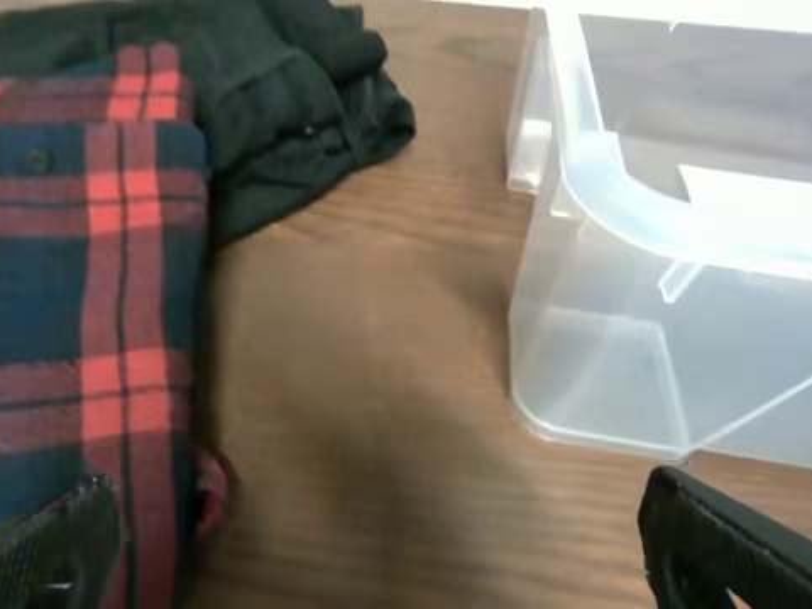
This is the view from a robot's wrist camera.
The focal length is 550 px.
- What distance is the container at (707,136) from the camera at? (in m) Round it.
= 0.38
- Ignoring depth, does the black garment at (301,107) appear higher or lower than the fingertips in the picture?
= higher
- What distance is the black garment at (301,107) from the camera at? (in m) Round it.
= 0.31
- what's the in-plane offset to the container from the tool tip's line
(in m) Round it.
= right: 0.24, up: 0.01
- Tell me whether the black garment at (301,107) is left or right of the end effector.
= left
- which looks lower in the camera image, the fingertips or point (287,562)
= point (287,562)
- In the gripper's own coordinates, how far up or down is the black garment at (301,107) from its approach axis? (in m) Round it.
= up: 0.04
